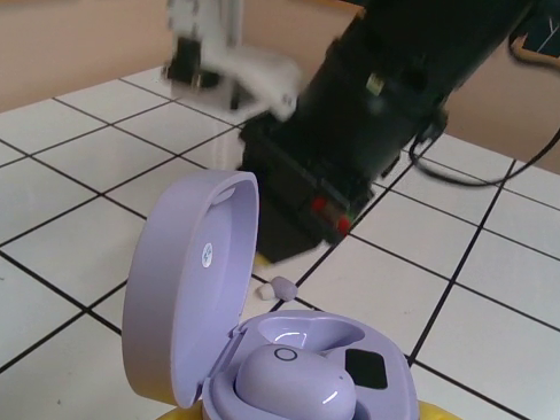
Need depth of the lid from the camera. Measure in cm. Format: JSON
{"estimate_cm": 6.2}
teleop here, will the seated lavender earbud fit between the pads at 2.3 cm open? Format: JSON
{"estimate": true}
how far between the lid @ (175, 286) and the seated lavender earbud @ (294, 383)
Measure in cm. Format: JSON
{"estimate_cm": 2.6}
